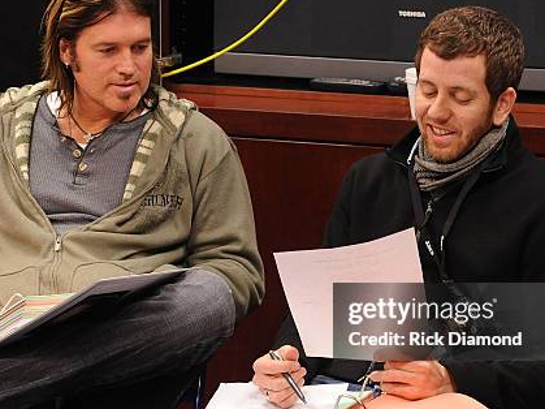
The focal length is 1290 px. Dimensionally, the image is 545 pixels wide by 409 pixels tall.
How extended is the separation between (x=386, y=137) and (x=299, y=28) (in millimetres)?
460

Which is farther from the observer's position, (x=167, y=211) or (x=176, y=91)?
(x=176, y=91)

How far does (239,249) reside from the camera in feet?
7.88

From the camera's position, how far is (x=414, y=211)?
7.16ft

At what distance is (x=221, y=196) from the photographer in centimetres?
244

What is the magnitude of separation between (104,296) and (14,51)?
1.12 m

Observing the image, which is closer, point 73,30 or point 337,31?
point 73,30

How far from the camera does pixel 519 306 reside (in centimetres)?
202

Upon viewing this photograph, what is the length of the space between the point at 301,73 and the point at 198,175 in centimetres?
85

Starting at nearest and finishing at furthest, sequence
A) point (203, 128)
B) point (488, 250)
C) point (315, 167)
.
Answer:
point (488, 250)
point (203, 128)
point (315, 167)

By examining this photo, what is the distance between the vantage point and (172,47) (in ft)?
10.7

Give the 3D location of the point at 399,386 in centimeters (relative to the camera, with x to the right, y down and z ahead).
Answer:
(19, 27, 191)

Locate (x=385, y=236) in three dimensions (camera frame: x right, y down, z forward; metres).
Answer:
(0.18, 0.05, 2.08)

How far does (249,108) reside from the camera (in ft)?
9.80

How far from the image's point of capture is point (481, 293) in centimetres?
208

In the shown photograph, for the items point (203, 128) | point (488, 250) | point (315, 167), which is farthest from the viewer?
point (315, 167)

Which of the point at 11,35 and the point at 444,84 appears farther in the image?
the point at 11,35

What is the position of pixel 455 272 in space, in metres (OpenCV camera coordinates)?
(0.30, 0.11, 2.11)

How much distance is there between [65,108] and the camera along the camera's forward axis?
2525 millimetres

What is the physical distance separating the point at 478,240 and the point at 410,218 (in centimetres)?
14

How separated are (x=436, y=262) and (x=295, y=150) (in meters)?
0.89

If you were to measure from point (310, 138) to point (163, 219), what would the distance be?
62 centimetres

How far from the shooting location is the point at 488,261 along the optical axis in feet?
6.82
